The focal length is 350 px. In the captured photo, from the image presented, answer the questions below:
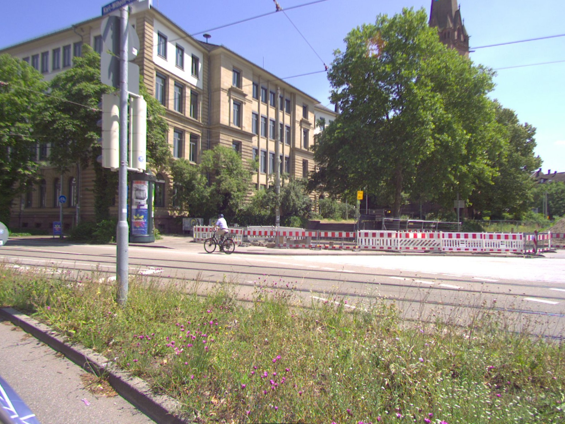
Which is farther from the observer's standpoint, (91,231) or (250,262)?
(91,231)

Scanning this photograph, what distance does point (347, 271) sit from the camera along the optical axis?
10.6 meters

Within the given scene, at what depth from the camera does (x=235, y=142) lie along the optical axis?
39962 mm

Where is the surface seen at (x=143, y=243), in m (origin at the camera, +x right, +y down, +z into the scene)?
(-9.05, 2.02, 22.88)

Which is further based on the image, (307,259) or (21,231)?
(21,231)

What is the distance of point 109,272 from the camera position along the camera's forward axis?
1005cm

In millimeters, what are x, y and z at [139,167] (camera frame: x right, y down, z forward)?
(-2163, -649, 5294)

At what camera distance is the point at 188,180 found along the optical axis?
31307mm

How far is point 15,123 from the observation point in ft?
92.6

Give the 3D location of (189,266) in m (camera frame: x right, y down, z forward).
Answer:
(-3.00, 1.71, 11.36)

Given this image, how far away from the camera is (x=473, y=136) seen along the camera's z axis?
30831 millimetres

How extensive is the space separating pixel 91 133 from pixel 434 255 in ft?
64.6

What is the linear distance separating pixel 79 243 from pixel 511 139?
4024cm

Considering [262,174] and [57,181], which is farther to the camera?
[262,174]

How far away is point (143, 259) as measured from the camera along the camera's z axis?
44.8 feet

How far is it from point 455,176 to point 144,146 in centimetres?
3433

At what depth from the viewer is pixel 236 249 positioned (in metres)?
19.7

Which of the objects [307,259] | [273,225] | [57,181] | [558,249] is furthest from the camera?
[57,181]

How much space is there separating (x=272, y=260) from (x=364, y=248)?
679cm

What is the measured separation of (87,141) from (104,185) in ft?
12.0

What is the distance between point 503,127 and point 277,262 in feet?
97.3

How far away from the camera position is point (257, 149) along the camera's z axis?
1726 inches

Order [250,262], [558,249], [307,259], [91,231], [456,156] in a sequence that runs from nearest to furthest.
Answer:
[250,262]
[307,259]
[558,249]
[91,231]
[456,156]
